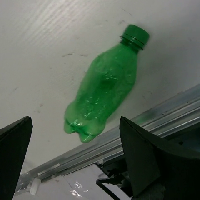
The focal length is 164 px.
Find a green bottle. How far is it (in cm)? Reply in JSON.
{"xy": [105, 89], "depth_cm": 19.3}
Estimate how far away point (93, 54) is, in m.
0.23
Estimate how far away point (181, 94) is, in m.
0.23
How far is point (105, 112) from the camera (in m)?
0.21
